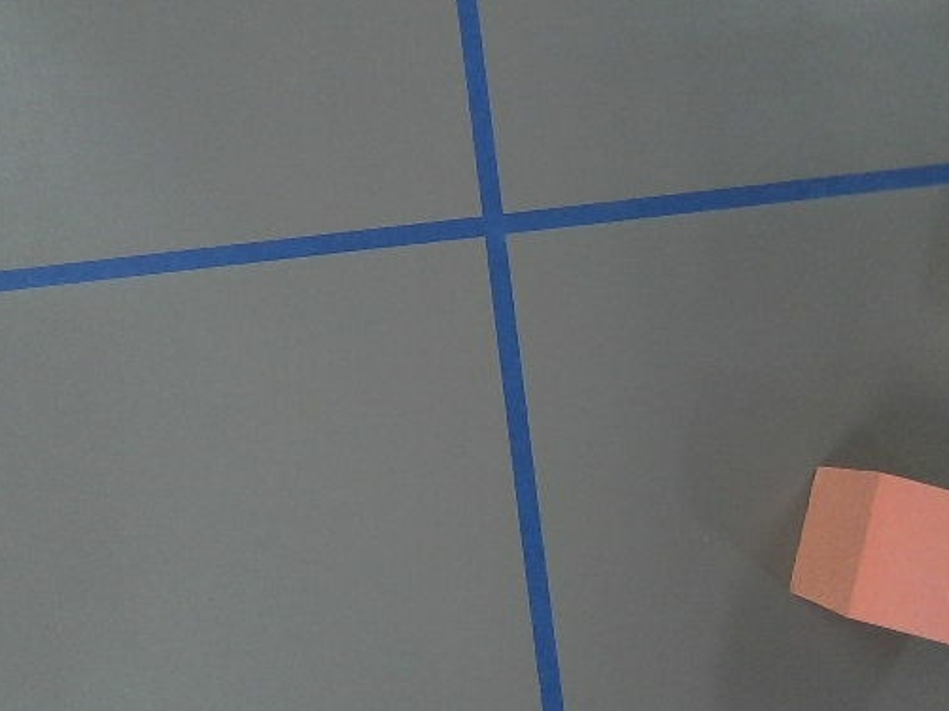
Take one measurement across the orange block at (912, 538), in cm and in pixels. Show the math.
Actual size ≈ 5.8 cm
Edges: (890, 628), (926, 485)
Apparent size = √((926 − 890)² + (628 − 485)²) = 147 px
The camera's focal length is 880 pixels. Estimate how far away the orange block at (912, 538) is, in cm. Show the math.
Distance = focal length × actual size / apparent size = 880 × 5.8 / 147 = 34.7 cm
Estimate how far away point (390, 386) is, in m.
0.420
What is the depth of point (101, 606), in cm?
41.6
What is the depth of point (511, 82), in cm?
42.9
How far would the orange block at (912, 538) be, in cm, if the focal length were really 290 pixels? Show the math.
Distance = focal length × actual size / apparent size = 290 × 5.8 / 147 = 11.4 cm
